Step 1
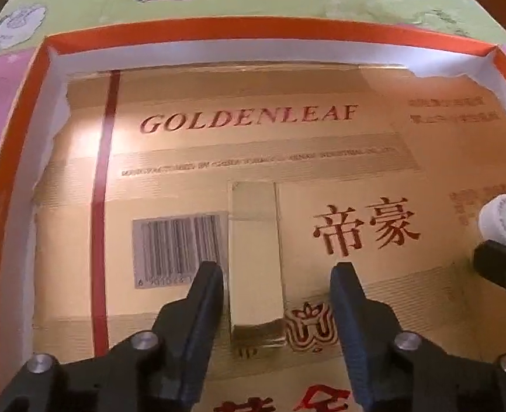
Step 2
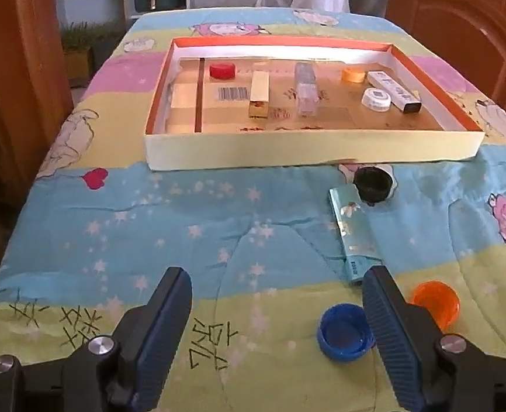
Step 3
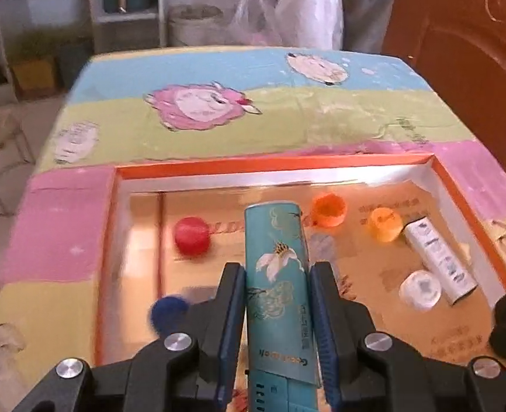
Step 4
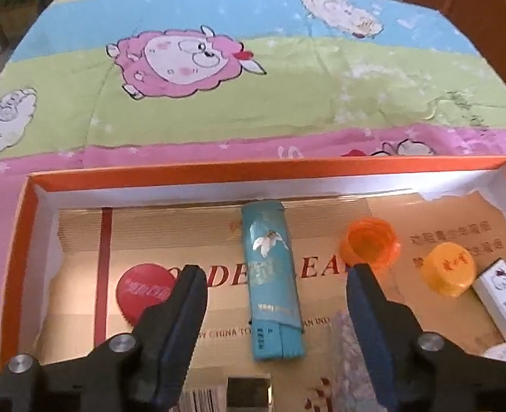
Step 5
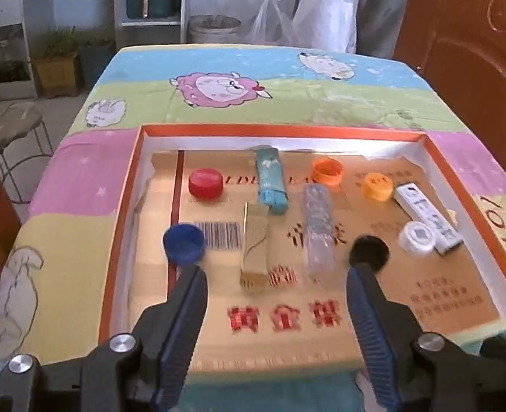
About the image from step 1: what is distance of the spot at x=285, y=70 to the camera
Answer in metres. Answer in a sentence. In camera coordinates, the spot at x=285, y=70 has a depth of 0.196 m.
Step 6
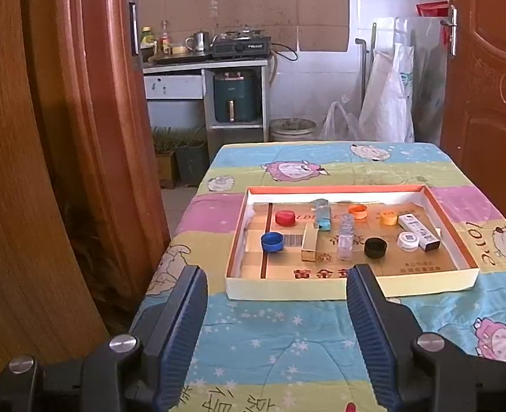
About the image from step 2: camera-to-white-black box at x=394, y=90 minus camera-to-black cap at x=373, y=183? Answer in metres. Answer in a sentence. Relative to the camera, the white-black box at x=394, y=90 is deeper than the black cap at x=373, y=183 by 0.100 m.
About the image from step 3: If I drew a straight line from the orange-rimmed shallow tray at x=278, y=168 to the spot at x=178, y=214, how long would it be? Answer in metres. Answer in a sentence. Going straight from the orange-rimmed shallow tray at x=278, y=168 to the spot at x=178, y=214 covers 0.091 m.
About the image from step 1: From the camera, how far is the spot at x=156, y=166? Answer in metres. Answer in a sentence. The range from the camera to the spot at x=156, y=166 is 0.152 m.
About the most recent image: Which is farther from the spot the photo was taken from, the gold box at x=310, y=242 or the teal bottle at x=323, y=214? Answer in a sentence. Looking at the gold box at x=310, y=242 and the teal bottle at x=323, y=214, the one further back is the teal bottle.
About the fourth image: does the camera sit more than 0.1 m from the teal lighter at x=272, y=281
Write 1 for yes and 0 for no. 1
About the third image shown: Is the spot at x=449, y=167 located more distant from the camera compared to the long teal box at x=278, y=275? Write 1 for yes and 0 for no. 1
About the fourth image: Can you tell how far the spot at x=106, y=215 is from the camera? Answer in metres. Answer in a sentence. The estimated depth of the spot at x=106, y=215 from the camera is 0.182 m.
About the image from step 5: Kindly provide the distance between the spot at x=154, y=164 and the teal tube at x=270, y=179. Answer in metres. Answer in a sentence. Going straight from the spot at x=154, y=164 to the teal tube at x=270, y=179 covers 0.112 m.
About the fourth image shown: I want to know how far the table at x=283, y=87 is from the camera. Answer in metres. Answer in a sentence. The table at x=283, y=87 lies at roughly 0.262 m from the camera.
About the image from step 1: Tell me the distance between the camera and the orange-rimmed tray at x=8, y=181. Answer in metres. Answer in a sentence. From where the picture was taken, the orange-rimmed tray at x=8, y=181 is about 0.121 m away.
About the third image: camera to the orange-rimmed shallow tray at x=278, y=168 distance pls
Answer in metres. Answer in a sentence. Looking through the camera, the orange-rimmed shallow tray at x=278, y=168 is about 0.304 m away.
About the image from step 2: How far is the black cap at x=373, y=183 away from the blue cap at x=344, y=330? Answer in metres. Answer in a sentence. The direct distance between the black cap at x=373, y=183 and the blue cap at x=344, y=330 works out to 0.126 m.
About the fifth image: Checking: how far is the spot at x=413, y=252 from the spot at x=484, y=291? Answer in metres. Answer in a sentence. distance from the spot at x=413, y=252 to the spot at x=484, y=291 is roughly 0.074 m
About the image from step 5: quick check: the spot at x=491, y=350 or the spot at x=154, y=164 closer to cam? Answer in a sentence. Of the spot at x=491, y=350 and the spot at x=154, y=164, the shallower in depth is the spot at x=491, y=350.
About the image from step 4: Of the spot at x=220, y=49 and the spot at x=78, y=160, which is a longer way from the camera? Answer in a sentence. Given the spot at x=220, y=49 and the spot at x=78, y=160, the farther one from the lens is the spot at x=220, y=49.
